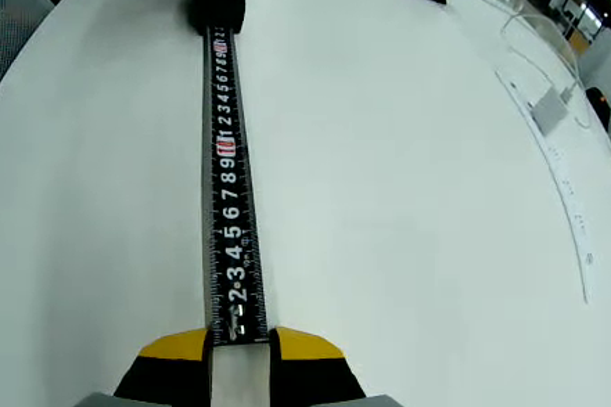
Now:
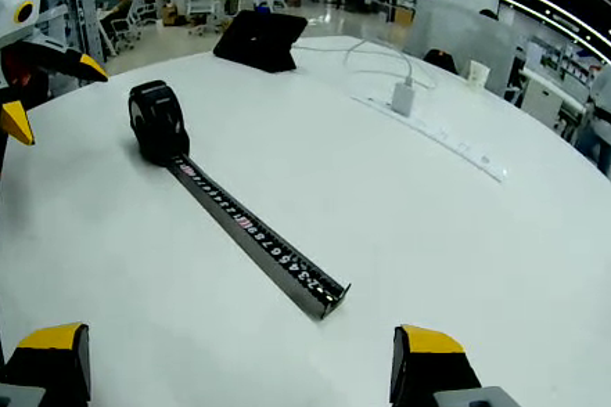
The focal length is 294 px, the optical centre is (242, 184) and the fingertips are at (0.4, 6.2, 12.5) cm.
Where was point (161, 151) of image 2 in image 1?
[205, 15]
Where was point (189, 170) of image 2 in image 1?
[221, 49]
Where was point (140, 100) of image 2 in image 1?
out of view
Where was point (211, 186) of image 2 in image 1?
[230, 78]
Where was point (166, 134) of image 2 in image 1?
out of view
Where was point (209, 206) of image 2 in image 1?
[206, 101]
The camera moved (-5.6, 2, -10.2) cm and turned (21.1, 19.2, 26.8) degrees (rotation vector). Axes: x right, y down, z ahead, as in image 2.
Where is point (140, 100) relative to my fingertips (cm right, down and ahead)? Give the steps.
In image 1: out of view, so can't triangulate
Depth: about 30.1 cm
Right of the camera: about -11.2 cm
Down from the camera: about -9.3 cm
From the fingertips = (right, down, depth) - fingertips = (-11.2, -9.3, 30.1) - (0.4, 6.2, 12.5) = (-11.6, -15.5, 17.6) cm
Between the fingers? no
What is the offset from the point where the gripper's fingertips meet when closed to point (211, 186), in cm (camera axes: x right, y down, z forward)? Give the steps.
In image 1: (230, 78)
Lens distortion: small
Without the rotation = (230, 78) rotated by (-21.1, -19.2, -26.8) degrees = (108, 224)
Disparity in x = 108 - 211 = -103 px
Pixels from centre = 108 - 242 = -134 px
Depth = (focal length * move right - pixels from centre * move ahead) / disparity = (294 * (-5.6) - (-134) * (-10.2)) / (-103) = (-1646.4 - 1366.8) / (-103) = -3013.2 / (-103) = 29.3 cm
Right of the camera = (x - centre x) * depth / focal length = (211 - 242) * 29.3 / 294 = -3.1 cm
Down from the camera = (y - centre y) * depth / focal length = (186 - 184) * 29.3 / 294 = 0.2 cm
From the fingertips = (right, down, depth) - fingertips = (-3.1, 0.2, 29.3) - (0.4, 6.2, 12.5) = (-3.5, -6.0, 16.8) cm
Between the fingers? no
